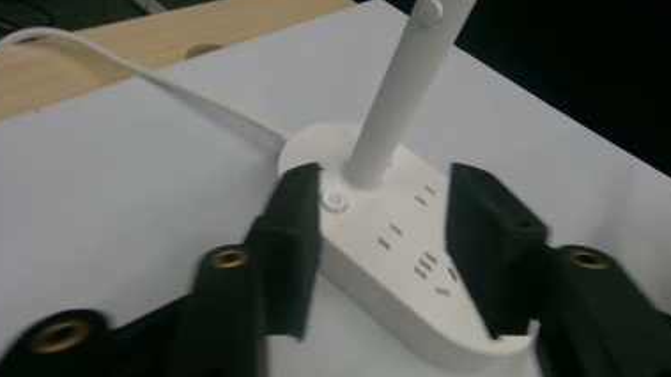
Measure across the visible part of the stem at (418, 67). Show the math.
Actual size ≈ 2.1 cm
Endpoints: (394, 55), (435, 76)
Apparent size = √((435 − 394)² + (76 − 55)²) = 46 px
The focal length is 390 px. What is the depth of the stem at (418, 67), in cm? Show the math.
Depth = focal length × actual size / apparent size = 390 × 2.1 / 46 = 17.8 cm
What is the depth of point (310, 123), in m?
0.303
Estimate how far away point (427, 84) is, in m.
0.178
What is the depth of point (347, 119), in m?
0.318
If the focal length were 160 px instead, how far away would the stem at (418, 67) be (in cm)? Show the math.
Depth = focal length × actual size / apparent size = 160 × 2.1 / 46 = 7.3 cm
